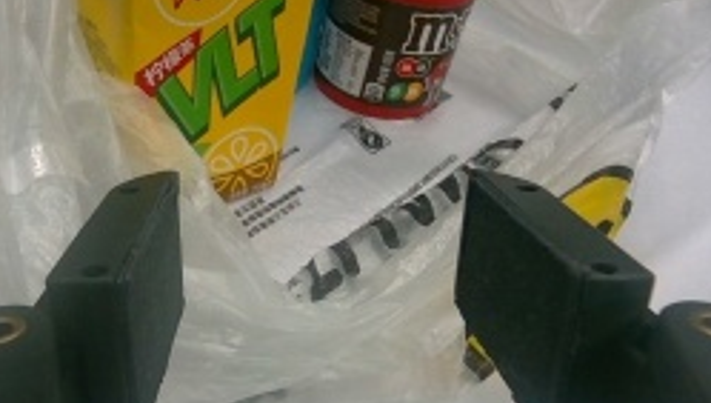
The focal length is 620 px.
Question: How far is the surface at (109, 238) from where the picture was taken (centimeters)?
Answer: approx. 8.5 centimeters

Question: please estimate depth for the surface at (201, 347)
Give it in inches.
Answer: approx. 5.2 inches

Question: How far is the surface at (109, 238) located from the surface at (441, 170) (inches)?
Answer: approx. 8.4 inches

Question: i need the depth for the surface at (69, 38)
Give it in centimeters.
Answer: approx. 16.0 centimeters

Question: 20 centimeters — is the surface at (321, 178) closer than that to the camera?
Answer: no

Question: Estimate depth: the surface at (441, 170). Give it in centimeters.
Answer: approx. 28.4 centimeters

